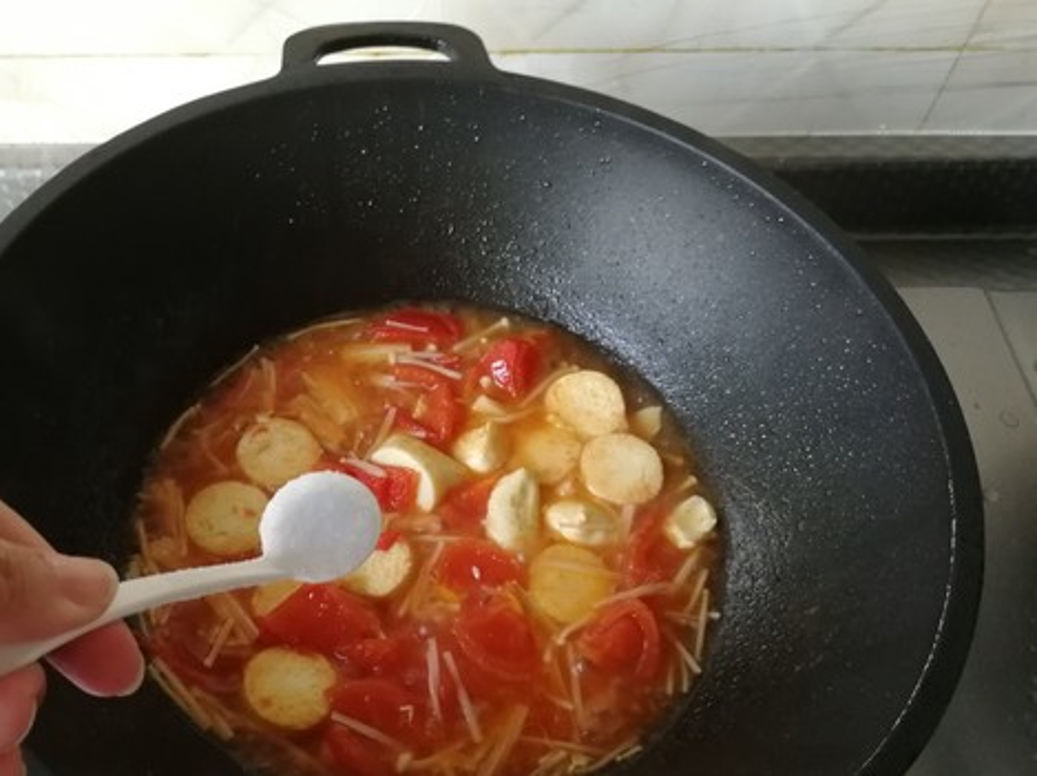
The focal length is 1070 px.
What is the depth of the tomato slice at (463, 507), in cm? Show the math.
Edge pixels: (444, 527), (496, 479)
True size ≈ 2.5 cm
Size in pixels = √((496 - 444)² + (527 - 479)²) = 71 px
Distance = focal length · true size / size in pixels = 1070 · 2.5 / 71 = 37.7 cm
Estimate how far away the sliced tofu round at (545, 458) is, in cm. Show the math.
Edge pixels: (523, 434), (569, 475)
True size ≈ 2.3 cm
Size in pixels = √((569 - 523)² + (475 - 434)²) = 62 px
Distance = focal length · true size / size in pixels = 1070 · 2.3 / 62 = 39.7 cm
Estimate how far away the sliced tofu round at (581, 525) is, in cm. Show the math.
Edge pixels: (543, 514), (619, 529)
True size ≈ 2.7 cm
Size in pixels = √((619 - 543)² + (529 - 514)²) = 77 px
Distance = focal length · true size / size in pixels = 1070 · 2.7 / 77 = 37.5 cm
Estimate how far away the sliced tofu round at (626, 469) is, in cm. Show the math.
Edge pixels: (579, 470), (663, 470)
True size ≈ 3.0 cm
Size in pixels = 663 - 579 = 84 px
Distance = focal length · true size / size in pixels = 1070 · 3.0 / 84 = 38.2 cm
